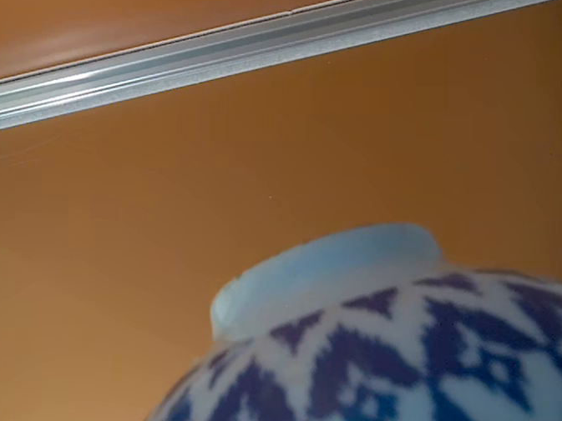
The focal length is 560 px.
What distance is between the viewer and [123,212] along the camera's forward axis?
0.649m

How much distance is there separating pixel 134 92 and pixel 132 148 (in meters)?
0.063

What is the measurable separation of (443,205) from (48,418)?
1.645ft

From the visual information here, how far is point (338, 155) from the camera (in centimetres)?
66.9

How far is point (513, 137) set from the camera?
68.2 centimetres

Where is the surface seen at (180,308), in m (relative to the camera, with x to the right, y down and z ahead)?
(-0.119, 0.102, 0.648)

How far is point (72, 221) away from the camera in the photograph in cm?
64.5

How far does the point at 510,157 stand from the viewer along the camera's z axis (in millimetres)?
680

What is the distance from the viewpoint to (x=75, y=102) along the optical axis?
641 millimetres

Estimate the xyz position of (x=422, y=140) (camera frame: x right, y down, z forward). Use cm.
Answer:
(16.0, -8.0, 67.6)

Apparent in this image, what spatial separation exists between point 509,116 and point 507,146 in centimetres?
3.3

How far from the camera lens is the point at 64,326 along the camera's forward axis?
0.638m

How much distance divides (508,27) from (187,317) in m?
0.494

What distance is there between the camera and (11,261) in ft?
2.092

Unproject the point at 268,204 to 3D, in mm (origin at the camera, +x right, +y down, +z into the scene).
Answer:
(-19, -9, 661)

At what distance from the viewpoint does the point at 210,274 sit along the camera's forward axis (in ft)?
2.139

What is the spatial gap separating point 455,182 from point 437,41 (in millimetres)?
160
